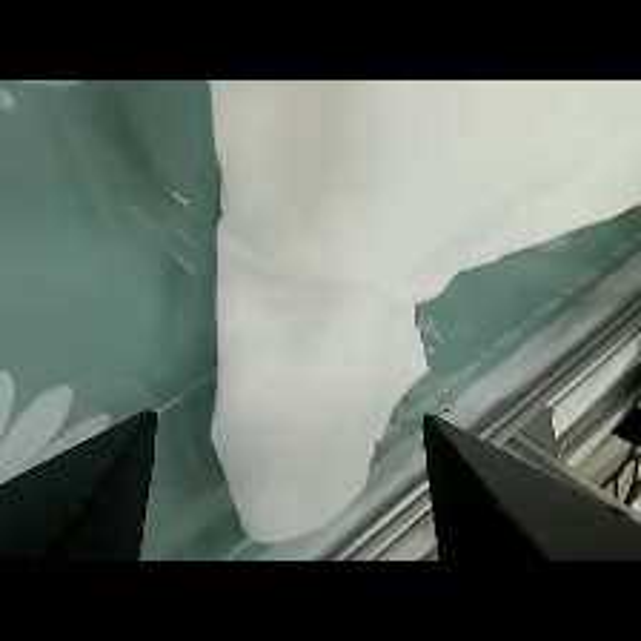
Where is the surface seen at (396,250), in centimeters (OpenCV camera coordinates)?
(3.8, -3.1, 26.5)

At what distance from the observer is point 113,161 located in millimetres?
172

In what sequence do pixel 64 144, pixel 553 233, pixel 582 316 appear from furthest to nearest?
pixel 582 316 → pixel 553 233 → pixel 64 144

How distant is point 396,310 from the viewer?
0.286 metres

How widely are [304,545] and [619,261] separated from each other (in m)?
0.264

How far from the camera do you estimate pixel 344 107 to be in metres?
0.210

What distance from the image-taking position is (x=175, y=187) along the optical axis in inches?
7.38

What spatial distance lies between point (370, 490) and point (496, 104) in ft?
0.673

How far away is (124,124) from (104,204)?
21 millimetres

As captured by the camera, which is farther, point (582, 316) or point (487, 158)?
point (582, 316)

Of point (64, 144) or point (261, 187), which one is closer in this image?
point (64, 144)

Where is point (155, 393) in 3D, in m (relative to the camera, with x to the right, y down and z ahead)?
(-0.046, 0.020, 0.221)

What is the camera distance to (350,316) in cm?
26.6

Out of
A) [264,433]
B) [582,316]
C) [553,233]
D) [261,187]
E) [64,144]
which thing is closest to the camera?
[64,144]

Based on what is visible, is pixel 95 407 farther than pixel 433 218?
No

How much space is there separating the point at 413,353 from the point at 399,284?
0.049 meters

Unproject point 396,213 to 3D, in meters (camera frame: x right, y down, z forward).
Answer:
(0.036, -0.044, 0.254)

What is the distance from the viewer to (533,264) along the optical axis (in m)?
0.354

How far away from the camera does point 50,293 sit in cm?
17.8

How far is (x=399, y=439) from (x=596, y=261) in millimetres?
167

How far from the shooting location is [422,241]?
0.274 metres

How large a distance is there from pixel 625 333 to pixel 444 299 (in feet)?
0.758

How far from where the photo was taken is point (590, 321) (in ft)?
1.488
